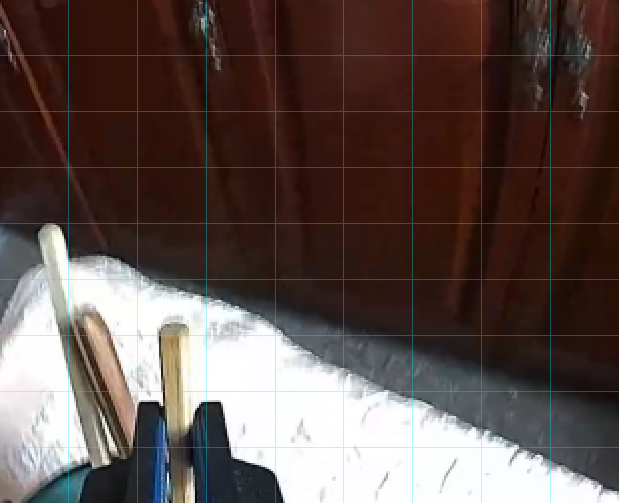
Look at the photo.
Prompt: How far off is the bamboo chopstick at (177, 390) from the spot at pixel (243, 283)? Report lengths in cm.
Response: 90.8 cm

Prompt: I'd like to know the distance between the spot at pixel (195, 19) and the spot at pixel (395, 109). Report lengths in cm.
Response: 26.8 cm

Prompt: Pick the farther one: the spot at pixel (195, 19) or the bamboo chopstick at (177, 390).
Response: the spot at pixel (195, 19)

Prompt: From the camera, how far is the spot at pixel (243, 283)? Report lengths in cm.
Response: 101.3 cm

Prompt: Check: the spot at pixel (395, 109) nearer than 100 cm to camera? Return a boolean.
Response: true

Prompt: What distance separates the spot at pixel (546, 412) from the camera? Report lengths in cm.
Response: 83.9 cm

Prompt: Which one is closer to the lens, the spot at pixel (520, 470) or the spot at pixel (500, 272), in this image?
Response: the spot at pixel (520, 470)

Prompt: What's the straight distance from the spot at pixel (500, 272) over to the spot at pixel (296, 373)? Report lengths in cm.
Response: 52.5 cm

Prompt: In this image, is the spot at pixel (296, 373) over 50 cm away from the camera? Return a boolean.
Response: false

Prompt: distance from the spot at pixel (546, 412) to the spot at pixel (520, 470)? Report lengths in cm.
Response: 68.1 cm

